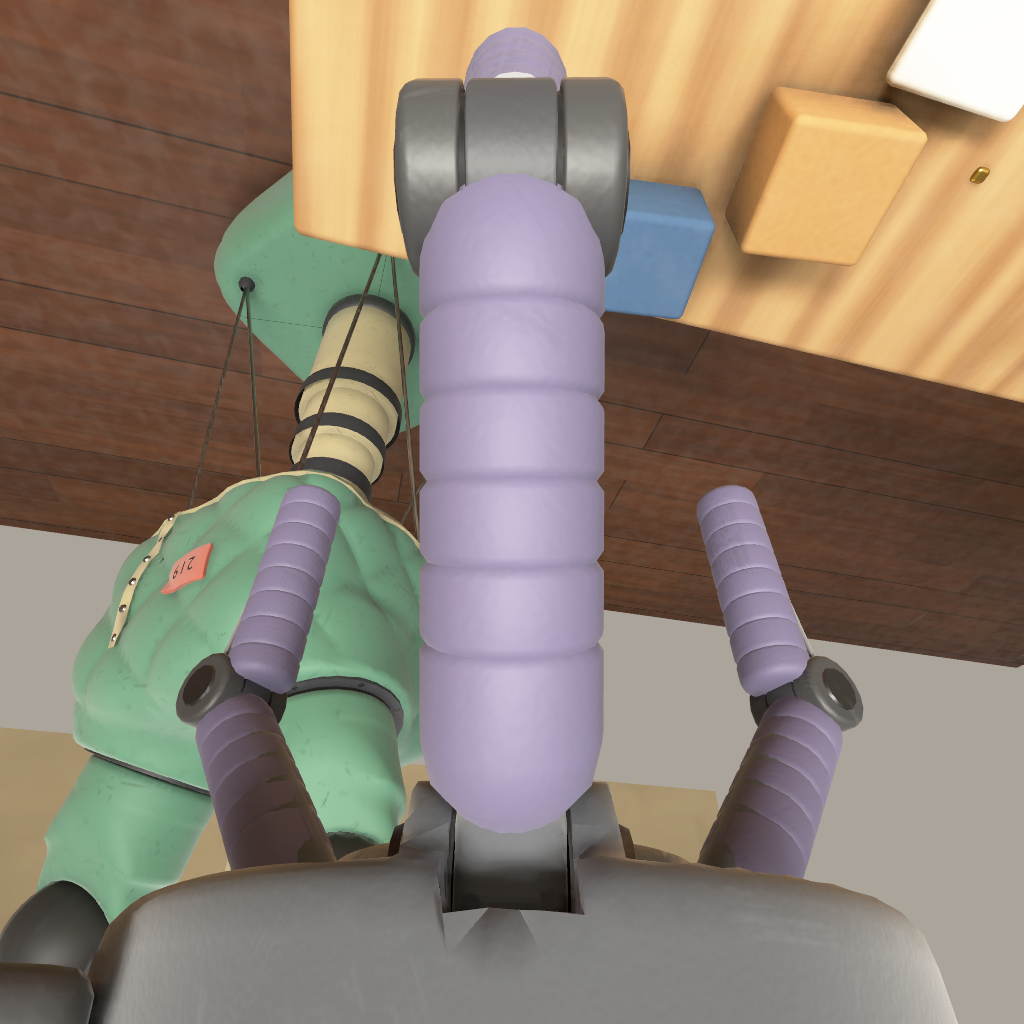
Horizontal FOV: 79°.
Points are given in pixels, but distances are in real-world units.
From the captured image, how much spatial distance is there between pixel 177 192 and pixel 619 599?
1777 mm

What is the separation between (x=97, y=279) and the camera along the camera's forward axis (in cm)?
133.9

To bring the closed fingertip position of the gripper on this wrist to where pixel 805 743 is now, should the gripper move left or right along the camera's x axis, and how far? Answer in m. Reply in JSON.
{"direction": "right", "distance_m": 0.049}

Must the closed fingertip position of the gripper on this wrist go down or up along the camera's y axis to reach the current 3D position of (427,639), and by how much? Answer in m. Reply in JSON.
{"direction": "down", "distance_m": 0.031}

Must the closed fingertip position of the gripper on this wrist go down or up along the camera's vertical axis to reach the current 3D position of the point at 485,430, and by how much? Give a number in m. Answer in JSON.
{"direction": "down", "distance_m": 0.017}

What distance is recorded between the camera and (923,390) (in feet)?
5.07

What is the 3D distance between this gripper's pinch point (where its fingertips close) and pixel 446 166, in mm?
89

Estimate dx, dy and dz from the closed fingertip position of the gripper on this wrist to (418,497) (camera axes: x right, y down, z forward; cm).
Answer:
(-28.2, -2.1, 174.1)

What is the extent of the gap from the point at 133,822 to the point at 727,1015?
770 millimetres

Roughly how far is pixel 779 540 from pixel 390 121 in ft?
6.25

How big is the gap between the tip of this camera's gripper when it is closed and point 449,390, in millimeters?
90

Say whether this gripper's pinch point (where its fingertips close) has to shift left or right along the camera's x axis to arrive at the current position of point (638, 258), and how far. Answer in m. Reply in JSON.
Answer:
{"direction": "right", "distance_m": 0.080}

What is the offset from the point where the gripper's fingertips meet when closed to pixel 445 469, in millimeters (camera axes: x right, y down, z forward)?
(-6, 19, -89)

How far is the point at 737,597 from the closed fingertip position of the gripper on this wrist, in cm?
6.1

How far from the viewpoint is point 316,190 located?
0.42 metres

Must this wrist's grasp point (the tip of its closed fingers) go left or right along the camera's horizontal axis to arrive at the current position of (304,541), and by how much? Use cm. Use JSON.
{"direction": "left", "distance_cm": 4.7}

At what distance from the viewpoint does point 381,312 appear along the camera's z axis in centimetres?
112.8

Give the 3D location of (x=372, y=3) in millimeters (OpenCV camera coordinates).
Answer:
(-78, -283, 348)

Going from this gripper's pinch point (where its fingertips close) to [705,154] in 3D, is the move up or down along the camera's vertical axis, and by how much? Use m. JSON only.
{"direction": "up", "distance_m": 0.210}

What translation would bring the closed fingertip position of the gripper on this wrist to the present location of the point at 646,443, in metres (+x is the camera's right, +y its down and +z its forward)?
(0.364, -0.164, 1.562)
